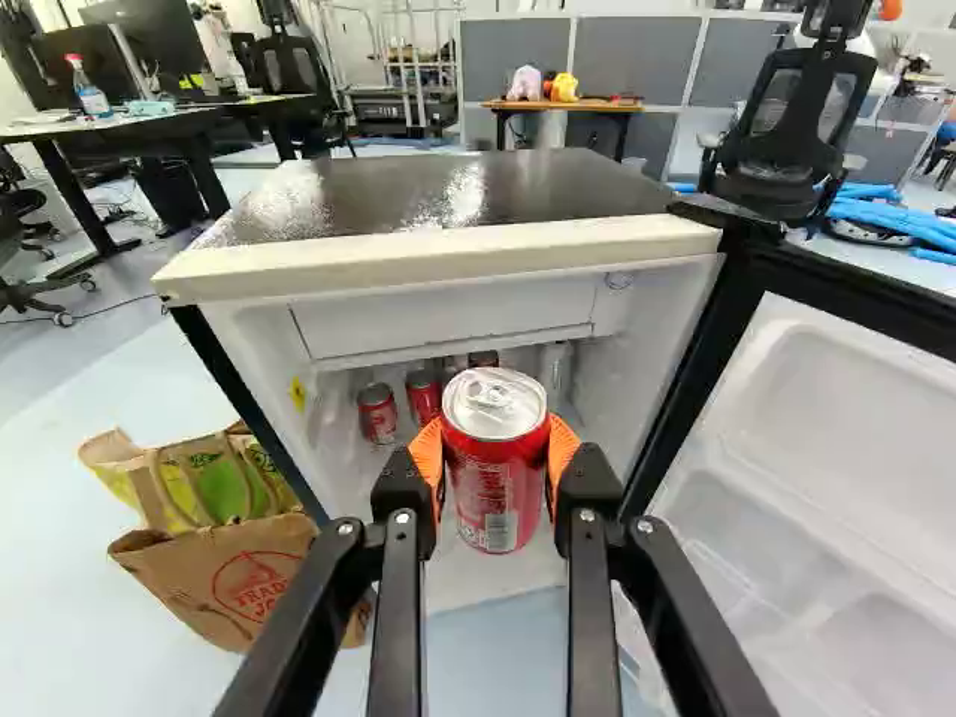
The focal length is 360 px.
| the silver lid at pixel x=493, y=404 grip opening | 5.1 centimeters |
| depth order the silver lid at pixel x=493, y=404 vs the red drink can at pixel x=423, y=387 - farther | the red drink can |
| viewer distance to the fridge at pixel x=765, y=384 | 28.0 centimeters |
